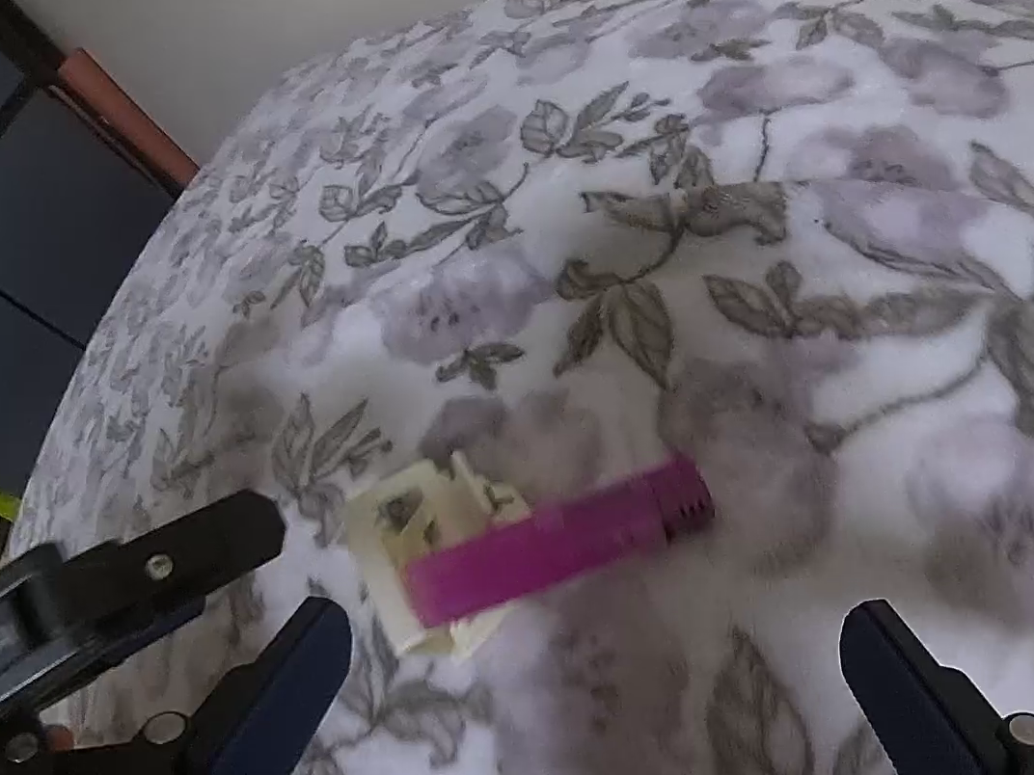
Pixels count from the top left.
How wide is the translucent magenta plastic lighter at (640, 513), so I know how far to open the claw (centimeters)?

About 1.9 cm.

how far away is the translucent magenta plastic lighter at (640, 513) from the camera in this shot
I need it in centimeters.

About 14.7 cm.

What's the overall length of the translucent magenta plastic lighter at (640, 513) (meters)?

About 0.081 m.

